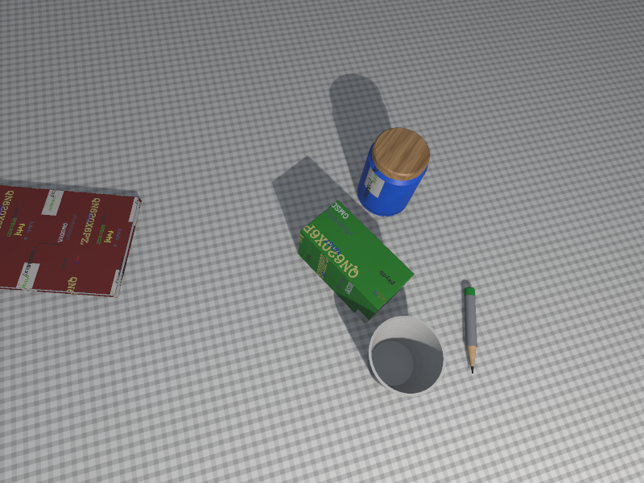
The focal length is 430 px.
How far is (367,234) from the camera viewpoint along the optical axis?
52.1cm

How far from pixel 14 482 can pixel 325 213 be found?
0.45 m

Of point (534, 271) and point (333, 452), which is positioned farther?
point (534, 271)

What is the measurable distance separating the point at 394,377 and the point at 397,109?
0.43 metres

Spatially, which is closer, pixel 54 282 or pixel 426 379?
pixel 426 379

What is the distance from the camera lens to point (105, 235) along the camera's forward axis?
22.23 inches

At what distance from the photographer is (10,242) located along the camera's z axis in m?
0.55

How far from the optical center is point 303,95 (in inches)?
27.53

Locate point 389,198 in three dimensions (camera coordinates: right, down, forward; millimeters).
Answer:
(90, -58, 570)

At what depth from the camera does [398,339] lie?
545 millimetres

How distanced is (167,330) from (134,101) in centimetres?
37.0

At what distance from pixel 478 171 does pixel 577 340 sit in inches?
11.08

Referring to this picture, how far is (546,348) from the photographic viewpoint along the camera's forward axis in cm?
57.0

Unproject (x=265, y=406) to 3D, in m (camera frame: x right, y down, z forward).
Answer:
(-0.068, 0.199, 0.513)

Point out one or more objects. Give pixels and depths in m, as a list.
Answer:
- box (352, 261): 0.506 m
- cup (406, 356): 0.546 m
- marker (470, 324): 0.560 m
- jar (393, 171): 0.521 m

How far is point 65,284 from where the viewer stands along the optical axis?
53.6 centimetres

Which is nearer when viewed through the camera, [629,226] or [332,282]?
[332,282]

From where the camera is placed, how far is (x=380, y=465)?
0.50m
